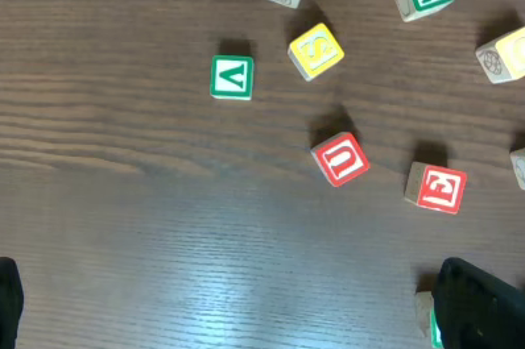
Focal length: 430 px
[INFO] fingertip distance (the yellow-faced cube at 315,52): 24.5 centimetres
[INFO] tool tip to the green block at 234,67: 23.7 centimetres
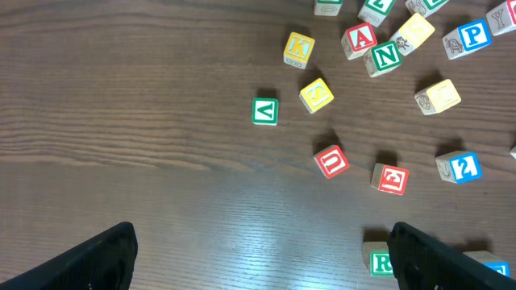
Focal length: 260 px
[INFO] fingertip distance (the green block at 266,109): 23.5 centimetres
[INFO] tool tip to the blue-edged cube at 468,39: 34.7 centimetres
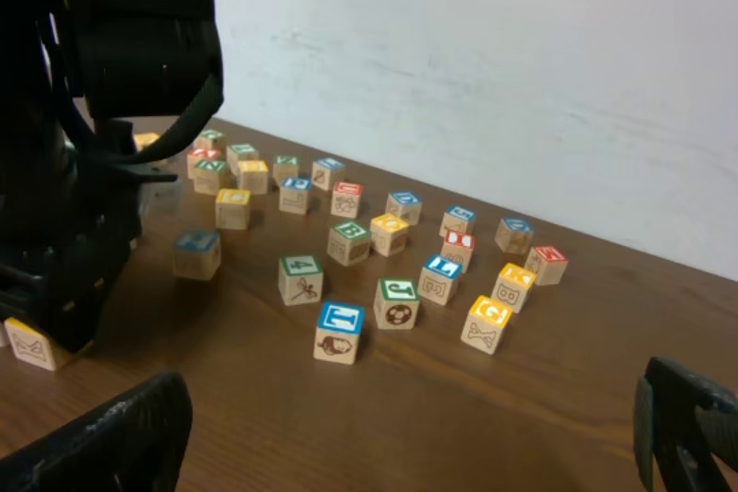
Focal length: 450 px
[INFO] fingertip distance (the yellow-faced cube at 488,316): 27.2 centimetres
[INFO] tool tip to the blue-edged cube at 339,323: 22.7 centimetres
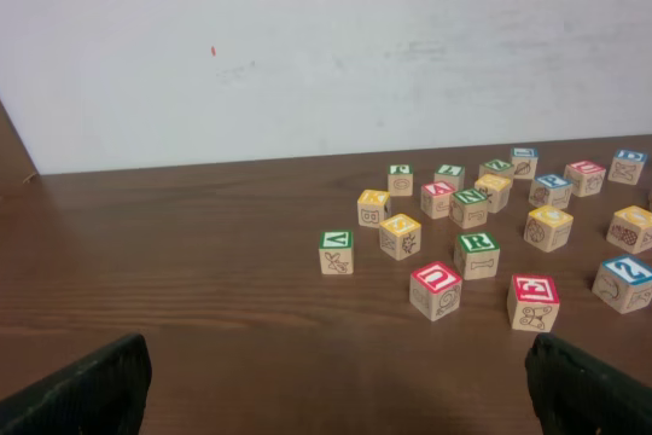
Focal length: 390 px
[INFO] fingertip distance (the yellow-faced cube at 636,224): 37.4 centimetres
